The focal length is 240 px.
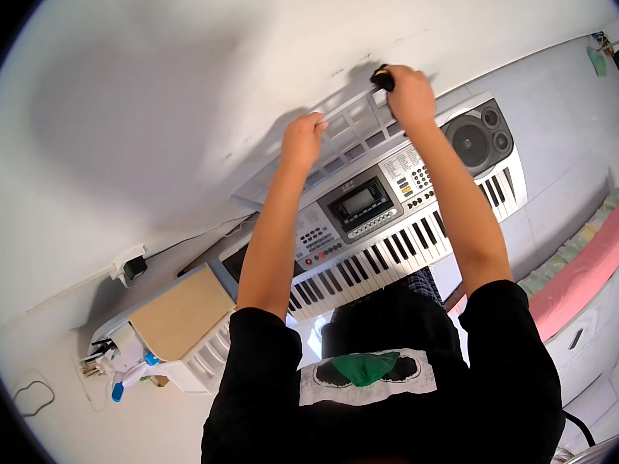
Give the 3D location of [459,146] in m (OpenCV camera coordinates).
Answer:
(0.384, -0.219, 0.491)

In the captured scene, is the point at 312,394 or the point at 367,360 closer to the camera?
the point at 312,394

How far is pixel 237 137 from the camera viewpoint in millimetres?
388

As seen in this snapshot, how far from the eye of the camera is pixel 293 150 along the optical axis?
34.7 cm

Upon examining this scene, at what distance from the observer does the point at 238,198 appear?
1.617ft

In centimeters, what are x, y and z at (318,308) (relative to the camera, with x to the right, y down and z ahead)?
(2.7, 25.9, 77.7)

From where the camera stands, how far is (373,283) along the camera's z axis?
0.69m

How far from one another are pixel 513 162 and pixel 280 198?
0.63 metres

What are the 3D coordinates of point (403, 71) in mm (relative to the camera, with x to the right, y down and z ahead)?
(138, -244, 280)

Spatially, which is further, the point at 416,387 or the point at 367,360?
the point at 367,360

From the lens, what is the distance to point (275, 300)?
32.7 centimetres

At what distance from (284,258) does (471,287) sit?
0.26 metres

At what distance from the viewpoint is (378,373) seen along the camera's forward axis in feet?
0.78

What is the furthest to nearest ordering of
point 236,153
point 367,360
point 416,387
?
point 236,153, point 367,360, point 416,387

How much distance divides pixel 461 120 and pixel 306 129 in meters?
0.41

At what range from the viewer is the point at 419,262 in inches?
25.31

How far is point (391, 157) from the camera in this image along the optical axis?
525mm

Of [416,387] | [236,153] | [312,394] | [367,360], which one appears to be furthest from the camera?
[236,153]

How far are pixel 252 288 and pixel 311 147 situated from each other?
0.756 feet

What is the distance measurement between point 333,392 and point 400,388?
0.07 metres

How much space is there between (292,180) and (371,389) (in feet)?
0.99

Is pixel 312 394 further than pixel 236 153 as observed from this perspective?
No

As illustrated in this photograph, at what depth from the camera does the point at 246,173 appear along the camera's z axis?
549mm
